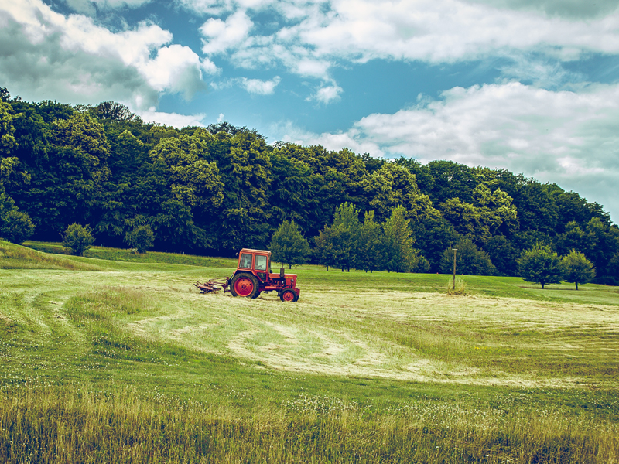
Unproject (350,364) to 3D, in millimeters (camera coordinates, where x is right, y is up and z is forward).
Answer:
(1284, -4135, 14464)

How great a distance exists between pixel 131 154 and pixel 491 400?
2781 inches

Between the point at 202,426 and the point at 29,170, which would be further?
the point at 29,170

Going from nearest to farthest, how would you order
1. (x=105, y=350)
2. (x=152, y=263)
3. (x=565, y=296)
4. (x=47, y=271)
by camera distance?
1. (x=105, y=350)
2. (x=47, y=271)
3. (x=565, y=296)
4. (x=152, y=263)

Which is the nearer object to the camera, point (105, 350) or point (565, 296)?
point (105, 350)

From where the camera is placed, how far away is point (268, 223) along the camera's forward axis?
250ft

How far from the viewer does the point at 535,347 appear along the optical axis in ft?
65.5

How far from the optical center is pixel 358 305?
29.4 m

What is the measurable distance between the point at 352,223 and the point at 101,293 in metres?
40.8

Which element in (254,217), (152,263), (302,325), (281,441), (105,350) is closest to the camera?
(281,441)

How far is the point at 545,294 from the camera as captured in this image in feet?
139

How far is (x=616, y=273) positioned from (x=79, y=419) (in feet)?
302

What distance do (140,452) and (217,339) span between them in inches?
393

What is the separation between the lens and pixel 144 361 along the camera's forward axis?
11681mm

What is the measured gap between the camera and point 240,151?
74.4 meters

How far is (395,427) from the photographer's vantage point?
715 cm

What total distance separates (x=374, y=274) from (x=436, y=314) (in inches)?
871

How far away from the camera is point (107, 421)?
249 inches

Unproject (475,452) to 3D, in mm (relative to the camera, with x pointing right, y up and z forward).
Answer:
(2414, -3218, 6796)

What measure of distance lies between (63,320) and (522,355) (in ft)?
55.3

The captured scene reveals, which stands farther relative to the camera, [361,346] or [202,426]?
[361,346]

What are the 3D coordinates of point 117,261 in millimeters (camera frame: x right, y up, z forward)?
(-20700, -3141, 49683)

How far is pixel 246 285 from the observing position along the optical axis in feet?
89.2
